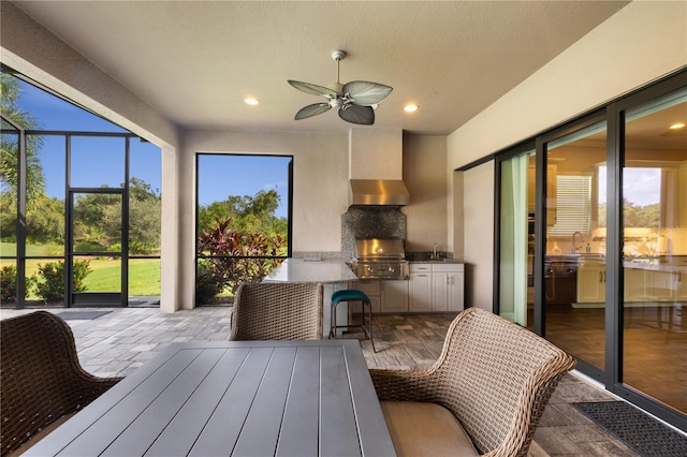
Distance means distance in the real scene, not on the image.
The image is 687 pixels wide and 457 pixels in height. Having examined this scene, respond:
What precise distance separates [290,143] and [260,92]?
4.79 ft

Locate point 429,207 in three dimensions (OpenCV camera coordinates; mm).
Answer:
(1497, -363, 5090)

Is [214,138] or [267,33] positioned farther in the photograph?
[214,138]

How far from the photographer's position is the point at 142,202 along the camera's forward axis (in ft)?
15.9

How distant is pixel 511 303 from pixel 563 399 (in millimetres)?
1502

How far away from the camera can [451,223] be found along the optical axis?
502 centimetres

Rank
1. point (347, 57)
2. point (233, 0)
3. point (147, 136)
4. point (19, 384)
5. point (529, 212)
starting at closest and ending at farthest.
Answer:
point (19, 384)
point (233, 0)
point (347, 57)
point (529, 212)
point (147, 136)

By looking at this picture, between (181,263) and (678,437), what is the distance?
218 inches

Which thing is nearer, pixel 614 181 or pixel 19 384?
pixel 19 384

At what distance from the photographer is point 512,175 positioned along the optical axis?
3.69 meters

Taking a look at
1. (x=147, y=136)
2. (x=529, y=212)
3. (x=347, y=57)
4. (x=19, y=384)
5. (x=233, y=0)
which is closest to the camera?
(x=19, y=384)

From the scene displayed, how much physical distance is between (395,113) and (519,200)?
76.1 inches

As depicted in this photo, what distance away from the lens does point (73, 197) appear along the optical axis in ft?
15.6

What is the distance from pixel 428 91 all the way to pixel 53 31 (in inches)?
139

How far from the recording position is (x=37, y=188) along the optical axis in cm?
473

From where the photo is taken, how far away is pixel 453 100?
11.9 ft

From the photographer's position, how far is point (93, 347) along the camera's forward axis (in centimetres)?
319

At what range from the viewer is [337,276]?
2.86m

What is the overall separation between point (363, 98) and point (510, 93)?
7.12 ft

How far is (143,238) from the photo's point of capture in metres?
4.83

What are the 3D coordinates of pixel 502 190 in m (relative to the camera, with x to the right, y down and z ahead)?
(2.12, -0.51, 3.90)

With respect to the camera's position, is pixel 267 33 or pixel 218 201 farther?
pixel 218 201

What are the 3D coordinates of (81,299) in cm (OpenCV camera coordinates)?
(-426, 116, 477)
